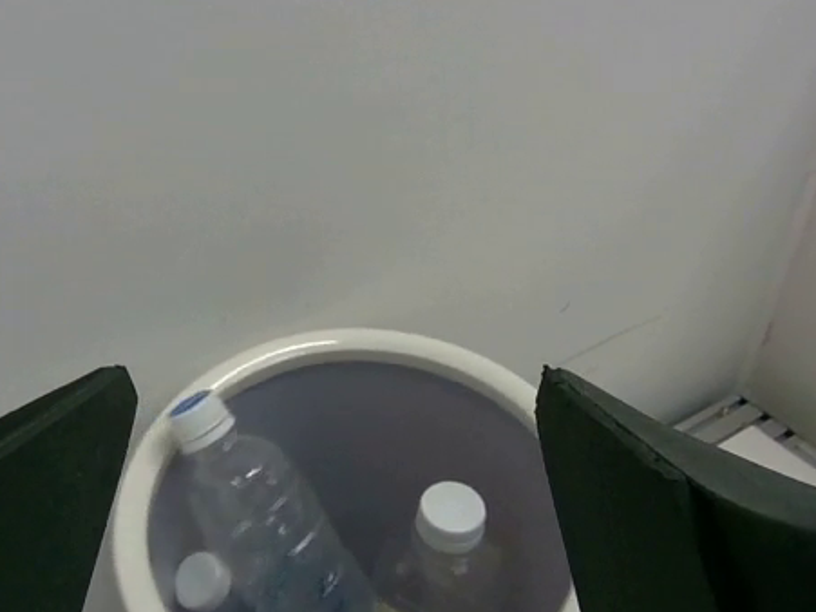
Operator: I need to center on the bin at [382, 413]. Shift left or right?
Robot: Right.
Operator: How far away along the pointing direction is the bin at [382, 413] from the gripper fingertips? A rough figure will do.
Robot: About 17 centimeters.
